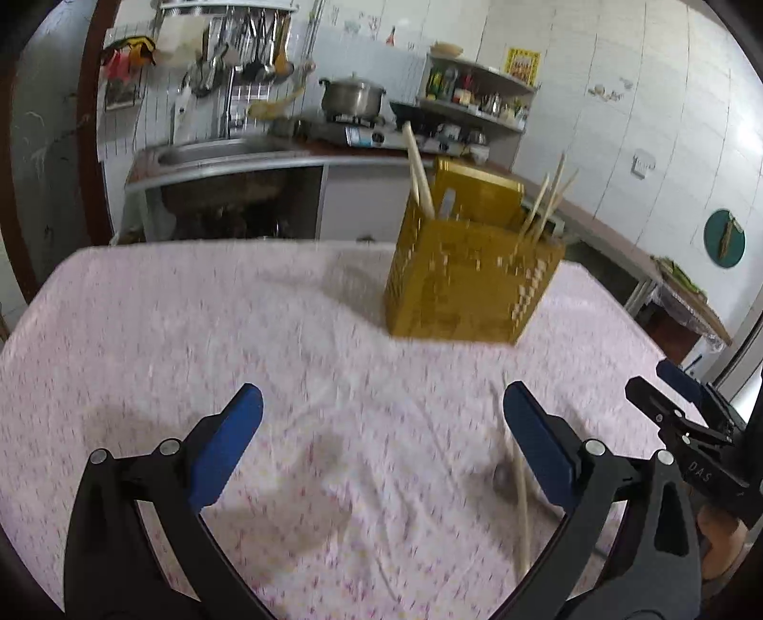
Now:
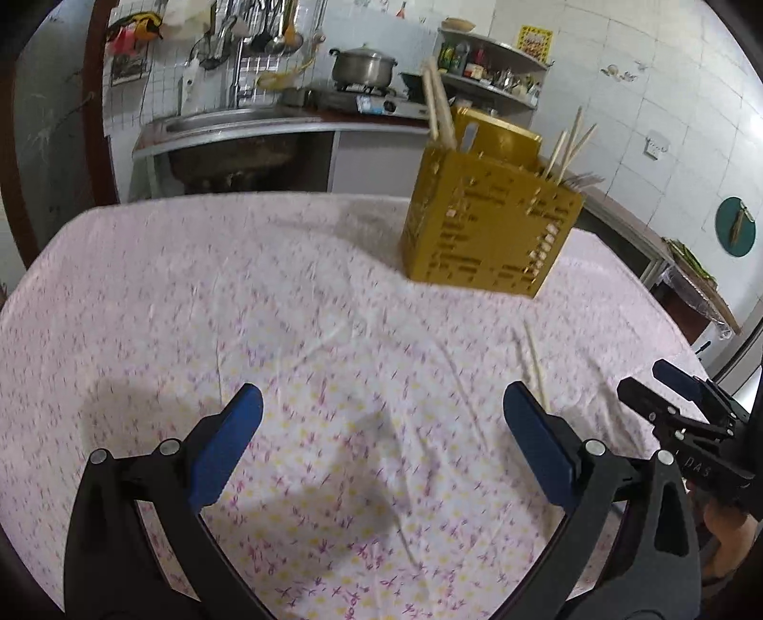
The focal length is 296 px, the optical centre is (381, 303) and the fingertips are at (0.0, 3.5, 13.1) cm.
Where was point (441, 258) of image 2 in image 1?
[422, 316]
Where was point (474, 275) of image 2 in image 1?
[454, 330]
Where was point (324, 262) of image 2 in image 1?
[310, 321]
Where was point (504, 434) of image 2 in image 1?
[477, 486]
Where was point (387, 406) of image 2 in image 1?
[369, 464]
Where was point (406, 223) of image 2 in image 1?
[389, 276]
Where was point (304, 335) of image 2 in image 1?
[293, 398]
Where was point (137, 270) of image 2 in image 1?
[133, 324]
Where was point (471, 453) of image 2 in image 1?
[446, 503]
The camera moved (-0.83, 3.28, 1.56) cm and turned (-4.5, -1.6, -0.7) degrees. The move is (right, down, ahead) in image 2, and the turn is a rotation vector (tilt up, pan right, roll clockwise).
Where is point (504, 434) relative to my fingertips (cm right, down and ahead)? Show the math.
Same point in image 1: (477, 486)
Lens distortion: significant, but it mostly cancels in the depth
Corrected for the turn = (477, 486) rotated by (4.5, 1.6, 0.7) degrees = (480, 458)
Shift in x = 480 - 504 = -24 px
Pixels from centre = 480 - 381 = 99 px
Depth = (focal length × move right - pixels from centre × move ahead) / shift = (296 × (-0.83) - 99 × 1.56) / (-24) = (-245.68 - 154.44) / (-24) = -400.12 / (-24) = 16.7 cm
Right of the camera ≈ 8.1 cm
Down from the camera ≈ 8.5 cm
Offset = (right, down, depth) - fingertips = (8.1, 8.5, 16.7) - (0.0, 3.5, 13.1) = (8.1, 5.0, 3.6) cm
Would closing now pinch that exact spot? no
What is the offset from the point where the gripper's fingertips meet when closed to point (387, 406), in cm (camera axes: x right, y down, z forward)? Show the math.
Same point in image 1: (369, 464)
Lens distortion: too large to triangulate
Depth by eye ≈ 17.7 cm
Right of the camera ≈ 0.4 cm
Down from the camera ≈ 6.4 cm
Offset = (right, down, depth) - fingertips = (0.4, 6.4, 17.7) - (0.0, 3.5, 13.1) = (0.4, 2.9, 4.6) cm
Would closing now pinch that exact spot? no
